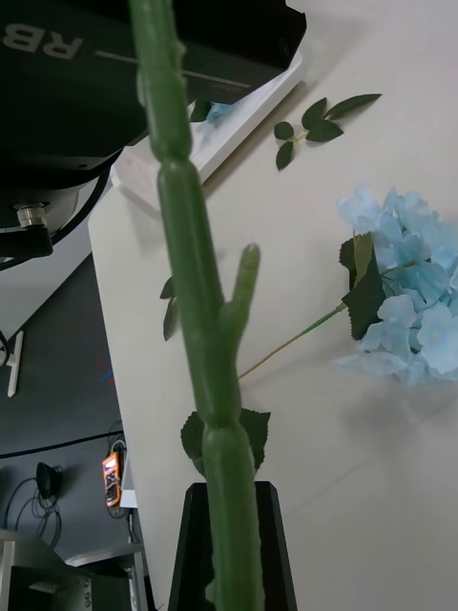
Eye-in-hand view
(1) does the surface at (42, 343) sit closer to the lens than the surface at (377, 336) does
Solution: No.
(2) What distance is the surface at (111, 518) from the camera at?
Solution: Close to 150.7 cm.
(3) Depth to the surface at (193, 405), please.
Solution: I'd say 46.5 cm.
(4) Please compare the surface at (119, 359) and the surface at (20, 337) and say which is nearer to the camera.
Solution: It looks like the surface at (119, 359) is nearer.
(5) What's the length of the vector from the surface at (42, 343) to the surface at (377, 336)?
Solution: Around 275.7 cm, point to point.
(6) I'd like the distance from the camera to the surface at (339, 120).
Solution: It's 51.3 cm away.
